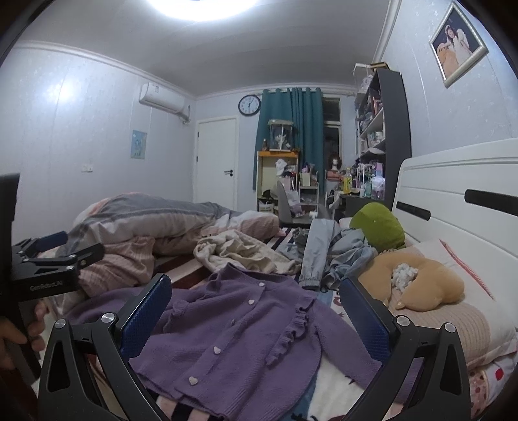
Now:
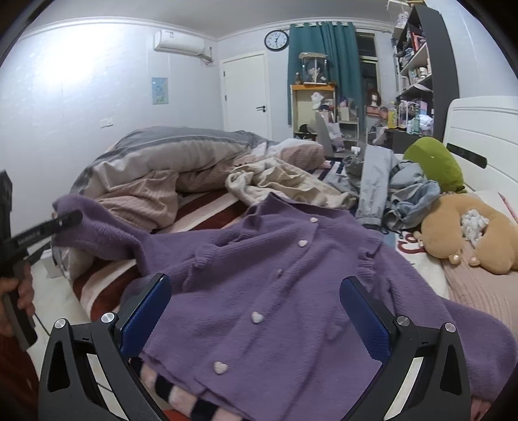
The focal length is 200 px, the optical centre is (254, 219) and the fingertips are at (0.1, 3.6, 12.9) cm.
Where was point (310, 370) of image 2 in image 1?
[255, 384]
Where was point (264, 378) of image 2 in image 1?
[223, 388]
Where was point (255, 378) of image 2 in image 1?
[217, 387]
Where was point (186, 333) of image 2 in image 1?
[168, 359]
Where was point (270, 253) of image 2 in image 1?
[226, 308]
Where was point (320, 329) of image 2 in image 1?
[261, 357]
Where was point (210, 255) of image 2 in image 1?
[183, 308]
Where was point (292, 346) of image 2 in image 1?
[242, 369]
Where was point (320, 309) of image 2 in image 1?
[261, 346]
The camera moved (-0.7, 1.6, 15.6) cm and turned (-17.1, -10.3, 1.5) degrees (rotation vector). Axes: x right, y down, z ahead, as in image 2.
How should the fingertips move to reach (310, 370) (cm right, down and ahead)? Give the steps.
Match in image 1: (255, 384)
Lens distortion: too large to triangulate
Depth by eye: about 18.5 cm
Right of the camera: about 6.9 cm
Down from the camera: about 18.5 cm
Offset = (right, down, depth) - fingertips = (6.9, 18.5, 18.5) - (0.1, 3.6, 12.9) = (6.8, 14.9, 5.6) cm
Between the fingers? no
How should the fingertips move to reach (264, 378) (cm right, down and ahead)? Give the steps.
Match in image 1: (223, 388)
Lens distortion: too large to triangulate
Depth by eye: about 19.1 cm
Right of the camera: about 1.4 cm
Down from the camera: about 20.0 cm
Offset = (right, down, depth) - fingertips = (1.4, 20.0, 19.1) - (0.1, 3.6, 12.9) = (1.3, 16.4, 6.2) cm
Between the fingers? no
